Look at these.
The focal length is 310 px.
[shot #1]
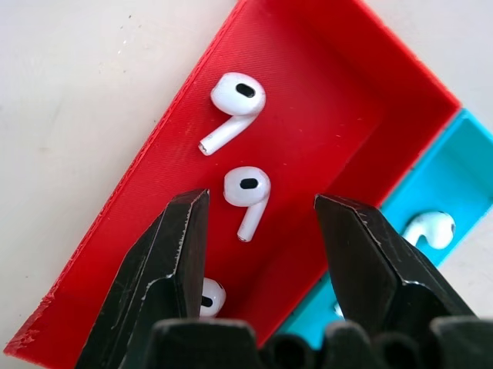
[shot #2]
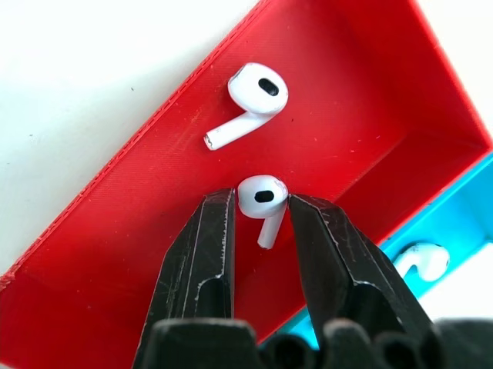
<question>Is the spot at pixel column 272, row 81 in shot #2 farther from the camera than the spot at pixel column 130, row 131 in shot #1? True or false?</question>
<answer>false</answer>
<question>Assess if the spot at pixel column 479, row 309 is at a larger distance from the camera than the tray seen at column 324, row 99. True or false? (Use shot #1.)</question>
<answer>true</answer>
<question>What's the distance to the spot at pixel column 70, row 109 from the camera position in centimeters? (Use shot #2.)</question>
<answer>9.3 cm</answer>
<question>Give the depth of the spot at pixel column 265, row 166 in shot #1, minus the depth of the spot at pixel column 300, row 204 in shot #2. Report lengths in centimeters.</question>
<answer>2.6 cm</answer>
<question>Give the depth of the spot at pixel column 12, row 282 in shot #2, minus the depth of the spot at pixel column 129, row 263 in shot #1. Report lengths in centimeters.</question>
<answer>3.6 cm</answer>
